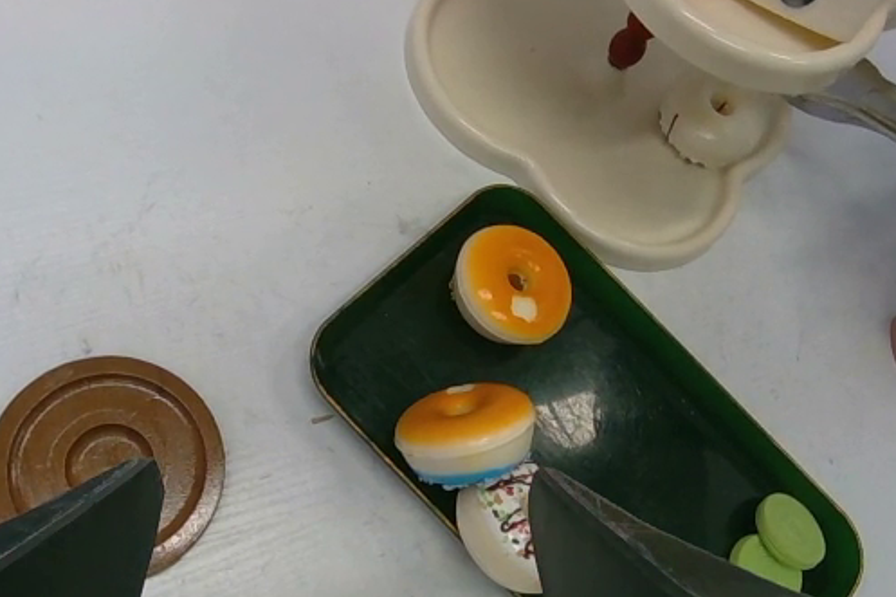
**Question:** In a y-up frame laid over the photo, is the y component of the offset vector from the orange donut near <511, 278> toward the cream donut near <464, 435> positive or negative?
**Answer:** negative

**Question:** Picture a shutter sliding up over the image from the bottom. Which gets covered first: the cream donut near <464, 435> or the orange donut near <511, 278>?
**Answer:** the cream donut

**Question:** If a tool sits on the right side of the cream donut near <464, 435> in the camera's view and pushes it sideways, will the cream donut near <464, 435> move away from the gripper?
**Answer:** no

